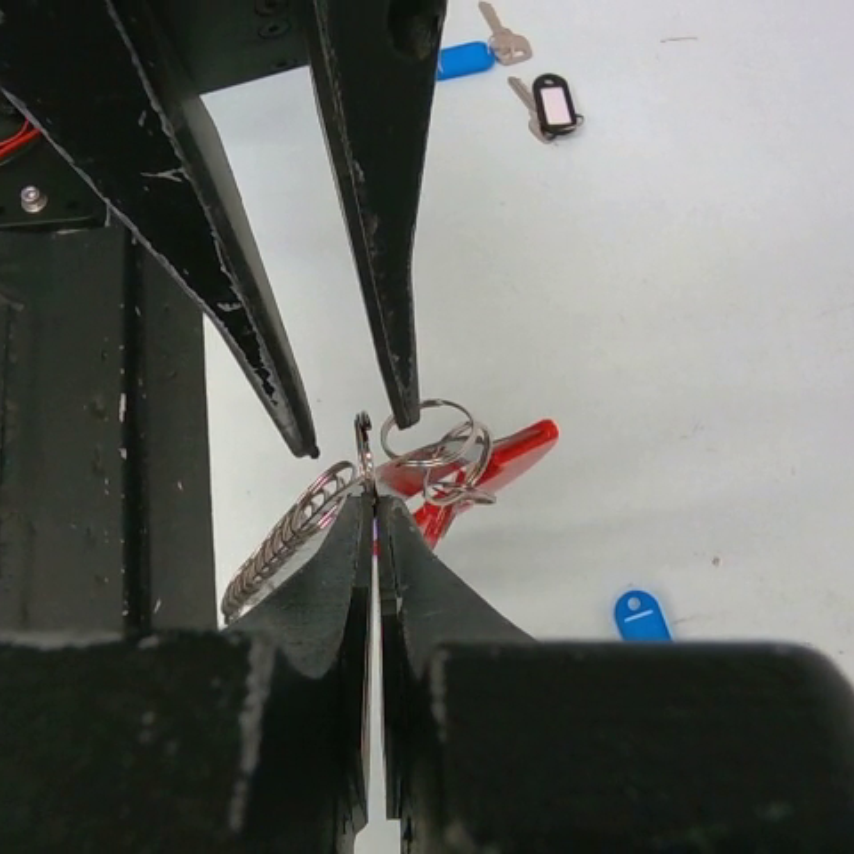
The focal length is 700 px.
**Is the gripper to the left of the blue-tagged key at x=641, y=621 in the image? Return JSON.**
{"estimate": true}

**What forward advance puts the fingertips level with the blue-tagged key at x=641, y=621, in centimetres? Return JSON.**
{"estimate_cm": 5.5}

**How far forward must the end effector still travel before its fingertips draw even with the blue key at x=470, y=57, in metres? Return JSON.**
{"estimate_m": 0.369}

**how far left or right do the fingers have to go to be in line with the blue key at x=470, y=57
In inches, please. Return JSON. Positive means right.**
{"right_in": 2.2}

